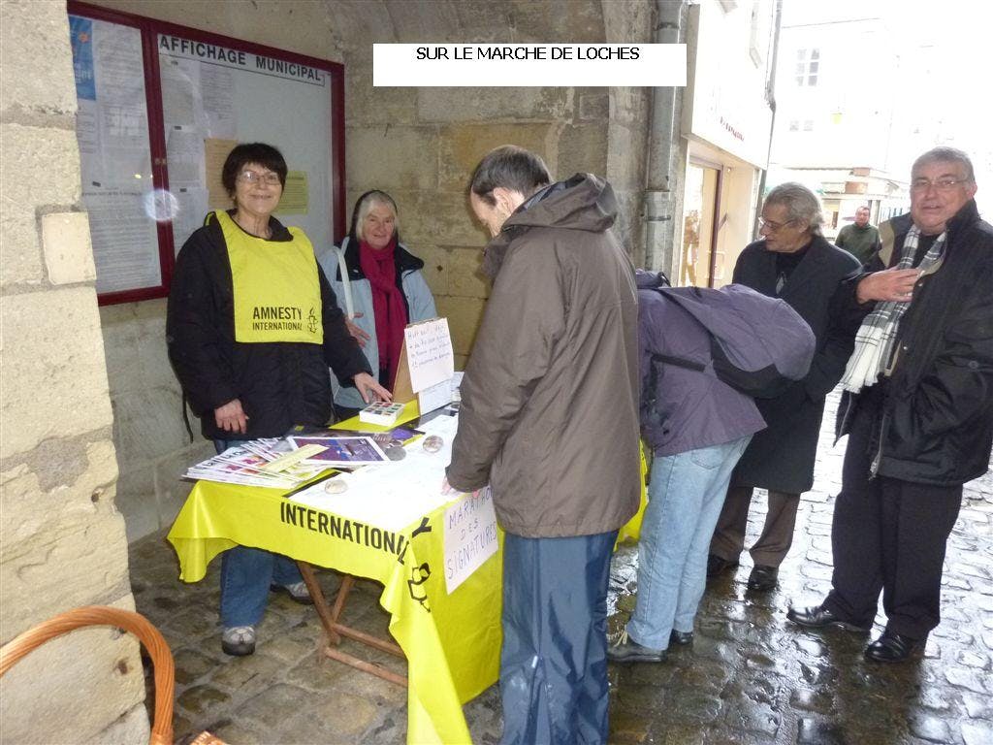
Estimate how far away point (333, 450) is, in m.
2.596
